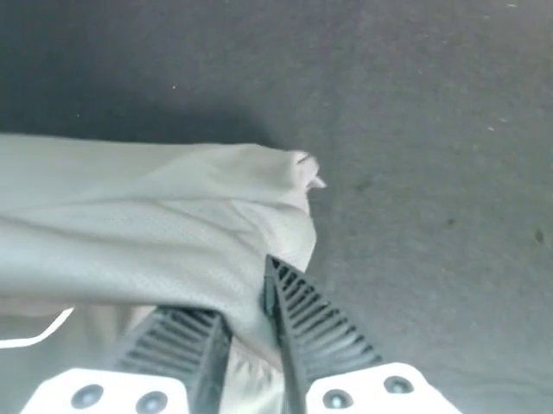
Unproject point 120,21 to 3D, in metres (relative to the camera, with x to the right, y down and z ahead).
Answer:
(-0.099, -0.111, 0.233)

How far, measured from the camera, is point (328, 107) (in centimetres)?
24.5

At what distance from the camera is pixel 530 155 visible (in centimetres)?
25.9

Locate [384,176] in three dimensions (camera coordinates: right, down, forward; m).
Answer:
(0.062, -0.020, 0.248)

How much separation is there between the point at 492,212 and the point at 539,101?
8.2 centimetres

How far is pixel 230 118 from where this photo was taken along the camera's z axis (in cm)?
23.8

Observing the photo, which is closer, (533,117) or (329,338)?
(329,338)

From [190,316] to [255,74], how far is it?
179mm

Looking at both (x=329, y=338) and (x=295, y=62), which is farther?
(x=295, y=62)

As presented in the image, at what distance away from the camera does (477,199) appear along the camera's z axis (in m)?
0.254

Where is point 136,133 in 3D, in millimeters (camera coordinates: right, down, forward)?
(-90, -44, 232)

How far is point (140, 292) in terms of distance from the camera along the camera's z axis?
10.4cm

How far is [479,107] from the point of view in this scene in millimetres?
256

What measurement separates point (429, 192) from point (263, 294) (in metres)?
0.169

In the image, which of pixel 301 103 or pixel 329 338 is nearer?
pixel 329 338

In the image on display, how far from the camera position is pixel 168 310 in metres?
0.099

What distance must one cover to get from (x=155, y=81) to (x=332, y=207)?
5.18 inches

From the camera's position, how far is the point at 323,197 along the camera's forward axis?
0.799 ft

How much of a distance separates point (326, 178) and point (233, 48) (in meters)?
0.098

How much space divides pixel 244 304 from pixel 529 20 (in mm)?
278

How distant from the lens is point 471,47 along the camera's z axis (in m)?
0.256
